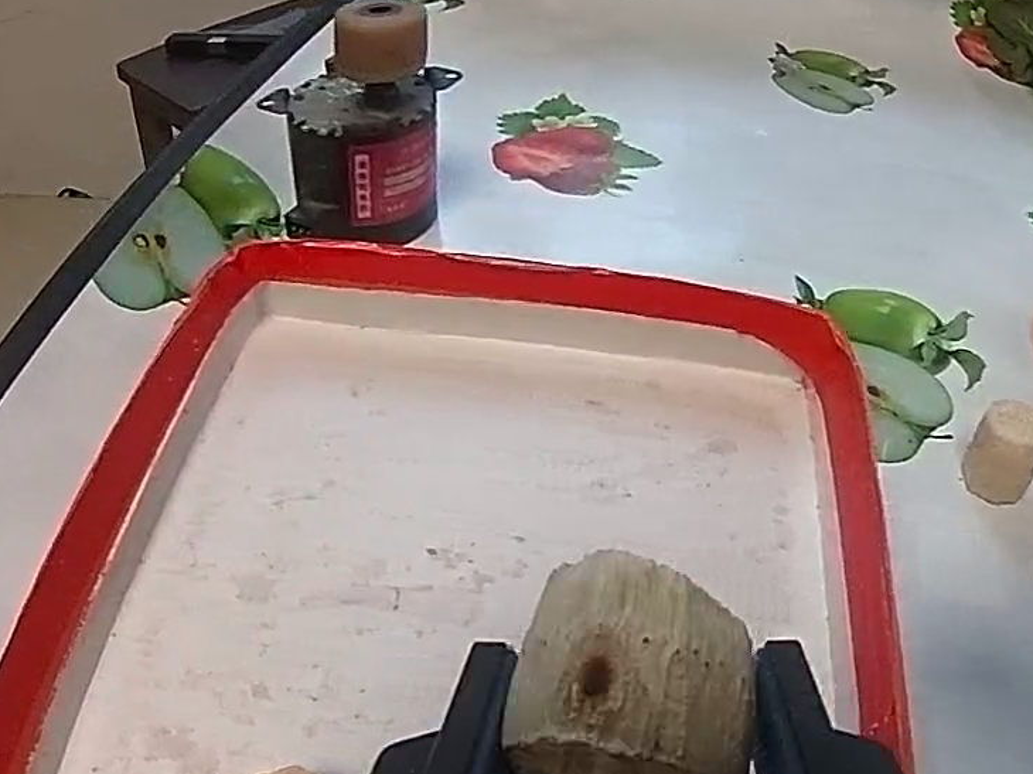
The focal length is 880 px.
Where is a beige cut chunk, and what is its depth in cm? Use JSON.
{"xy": [633, 681], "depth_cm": 10.0}
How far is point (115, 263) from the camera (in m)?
0.27
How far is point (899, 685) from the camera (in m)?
0.19
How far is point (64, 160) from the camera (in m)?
1.49
